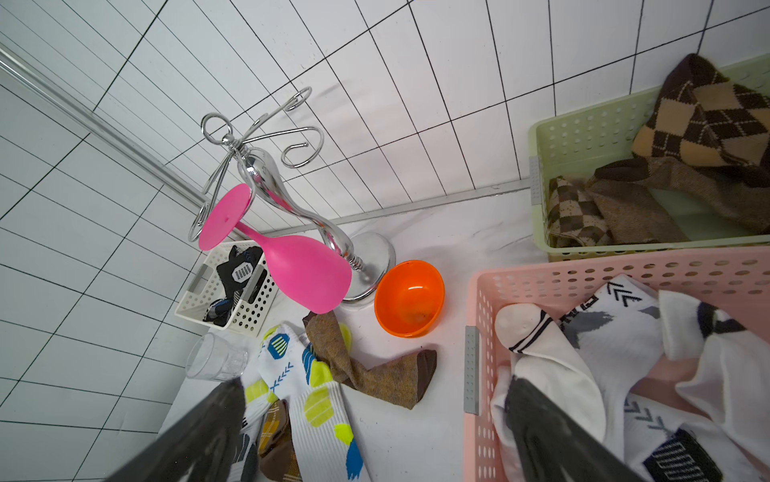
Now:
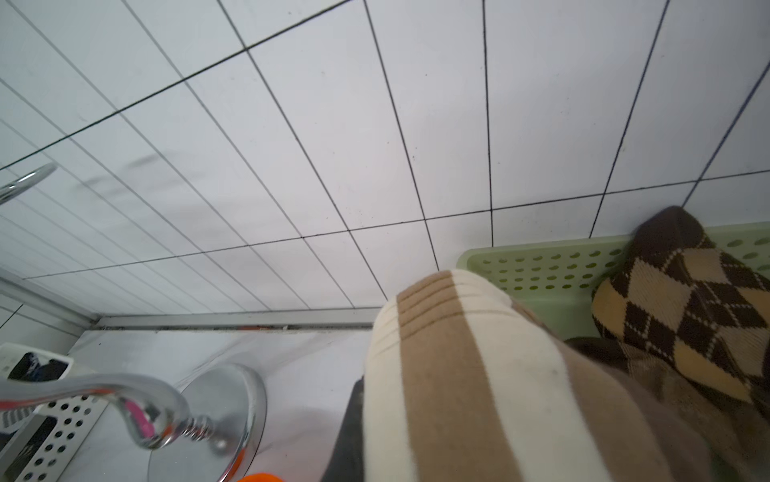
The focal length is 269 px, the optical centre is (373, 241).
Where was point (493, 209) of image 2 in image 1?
[555, 82]
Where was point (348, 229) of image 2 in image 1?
[450, 119]
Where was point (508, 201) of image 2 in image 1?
[566, 74]
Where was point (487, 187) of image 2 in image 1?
[550, 66]
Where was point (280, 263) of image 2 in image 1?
[398, 159]
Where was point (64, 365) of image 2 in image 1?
[260, 247]
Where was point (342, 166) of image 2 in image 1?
[452, 69]
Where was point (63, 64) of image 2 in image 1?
[305, 32]
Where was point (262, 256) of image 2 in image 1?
[386, 154]
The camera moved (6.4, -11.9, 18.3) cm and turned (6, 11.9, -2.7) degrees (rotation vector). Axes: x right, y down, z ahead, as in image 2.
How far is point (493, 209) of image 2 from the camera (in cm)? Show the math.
In image 1: (555, 82)
Lens distortion: small, but non-square pixels can throw off triangulation
Depth by eye: about 23.3 cm
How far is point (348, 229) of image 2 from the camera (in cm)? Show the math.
In image 1: (450, 119)
Lens distortion: small, but non-square pixels can throw off triangulation
Depth by eye: about 28.3 cm
